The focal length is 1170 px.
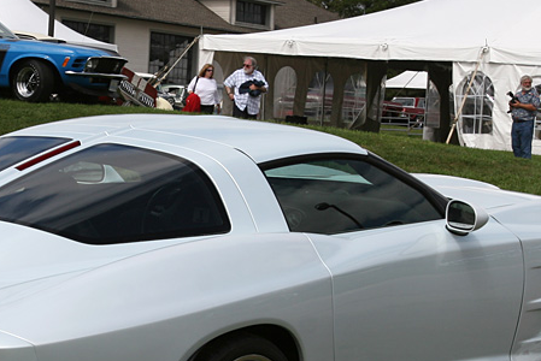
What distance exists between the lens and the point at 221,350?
3.71 m

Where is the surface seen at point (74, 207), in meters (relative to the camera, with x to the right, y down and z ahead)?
(-0.67, 0.09, 3.96)

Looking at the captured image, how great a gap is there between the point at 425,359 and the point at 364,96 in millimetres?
27185

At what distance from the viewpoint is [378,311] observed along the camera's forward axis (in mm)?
4392

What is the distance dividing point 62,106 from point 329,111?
1640 centimetres

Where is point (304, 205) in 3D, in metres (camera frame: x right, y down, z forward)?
(0.13, 0.09, 4.48)

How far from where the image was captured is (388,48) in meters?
26.9

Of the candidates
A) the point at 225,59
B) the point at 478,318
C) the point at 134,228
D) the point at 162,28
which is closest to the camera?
the point at 134,228

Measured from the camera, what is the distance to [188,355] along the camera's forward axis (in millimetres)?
3600

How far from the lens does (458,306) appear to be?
4815 millimetres

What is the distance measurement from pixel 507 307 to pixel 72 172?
2.04 m

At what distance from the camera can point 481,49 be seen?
85.5 feet

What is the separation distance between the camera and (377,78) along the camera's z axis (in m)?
30.8

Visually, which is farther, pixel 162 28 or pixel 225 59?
pixel 162 28

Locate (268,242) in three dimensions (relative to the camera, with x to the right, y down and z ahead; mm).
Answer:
(-9, 216, 4095)

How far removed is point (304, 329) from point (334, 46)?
24.0 meters

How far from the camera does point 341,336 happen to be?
4.22 metres

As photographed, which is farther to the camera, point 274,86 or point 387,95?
point 387,95

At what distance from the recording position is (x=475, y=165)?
52.0ft

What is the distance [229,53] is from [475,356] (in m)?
25.1

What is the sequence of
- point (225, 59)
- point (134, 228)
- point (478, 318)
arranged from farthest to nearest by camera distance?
point (225, 59)
point (478, 318)
point (134, 228)

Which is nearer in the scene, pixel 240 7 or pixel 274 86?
pixel 274 86

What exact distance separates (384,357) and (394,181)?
89 centimetres
